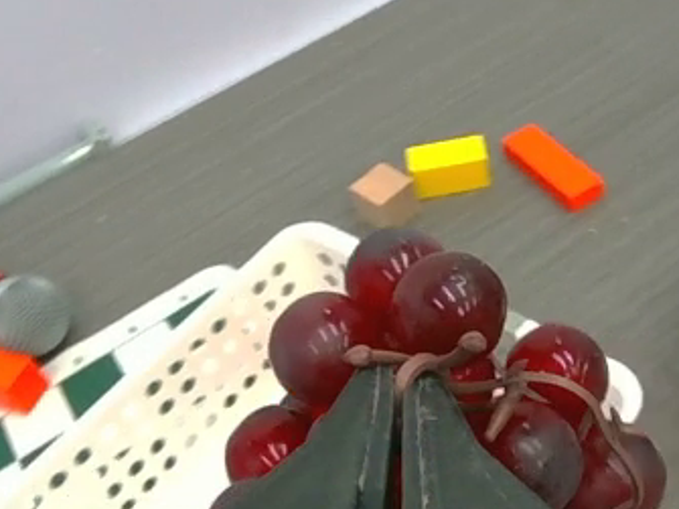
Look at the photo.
What distance separates point <108, 288> from the camera? Roughly is fine. 59 cm
Could you figure out which of point <280, 437> and point <80, 473> is farther away? Point <80, 473>
What's the distance between point <645, 84> and point <280, 437>? Roughly is fine. 53 cm
Tell me the distance from the viewpoint to point <17, 187>. Roughly is fine. 69 cm
